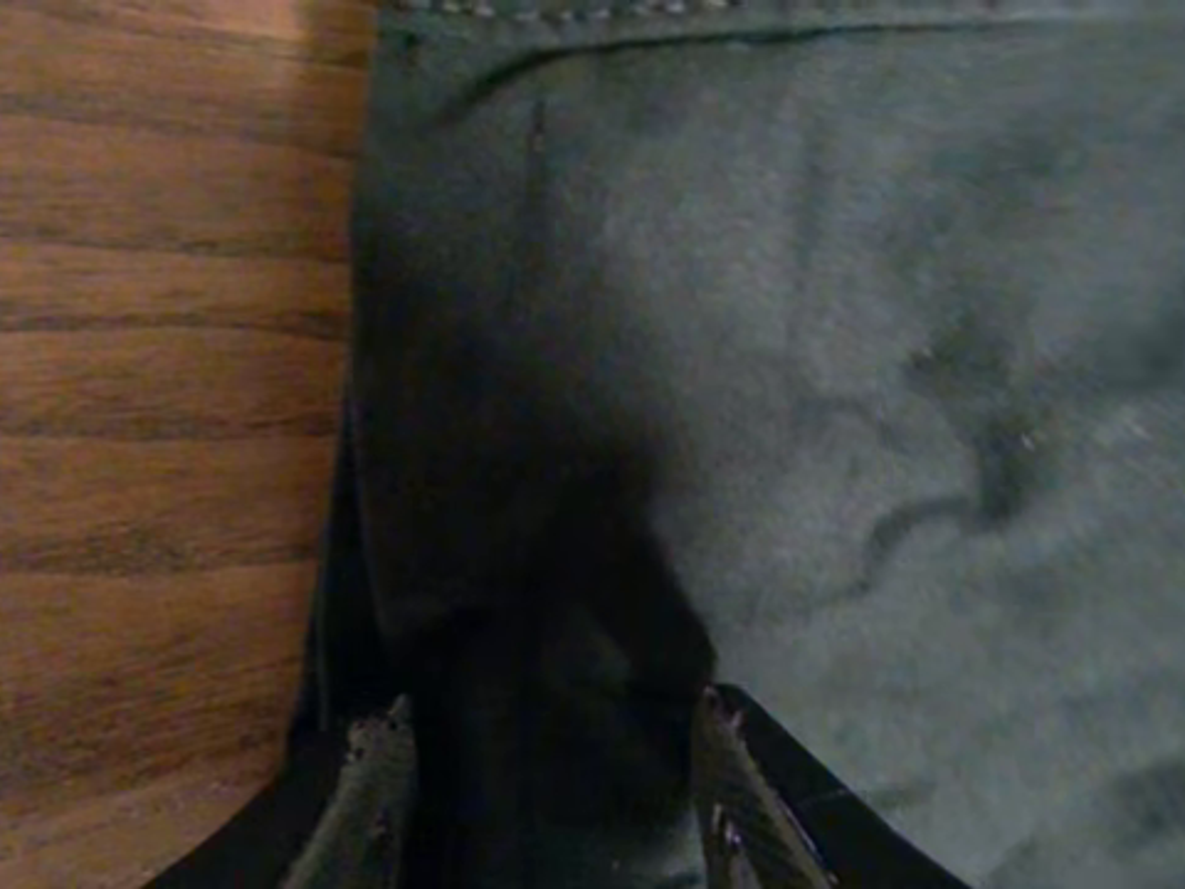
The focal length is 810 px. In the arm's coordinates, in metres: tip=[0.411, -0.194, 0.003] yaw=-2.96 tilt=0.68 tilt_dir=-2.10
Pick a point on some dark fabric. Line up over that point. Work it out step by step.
Dark fabric: pixel (850, 334)
Where the gripper would land: (535, 720)
Offset right in the picture ~ 0.048 m
Offset up in the picture ~ 0.051 m
Picture right, in the arm's axes = (cos(yaw), sin(yaw)) = (cos(-2.96), sin(-2.96)) = (-0.984, -0.181)
Picture up, in the arm's axes = (-sin(yaw), cos(yaw)) = (0.181, -0.984)
Move = offset right * picture right + offset up * picture up = 0.048 * (-0.984, -0.181) + 0.051 * (0.181, -0.984) = (-0.038, -0.059) m
Goal = tip + move = (0.411, -0.194) + (-0.038, -0.059) = (0.373, -0.253) m
Length of the move = sqrt((-0.038)**2 + (-0.059)**2) = 0.070 m
Lined up to begin with (within 0.02 m)? 0.070 >= 0.02, so no
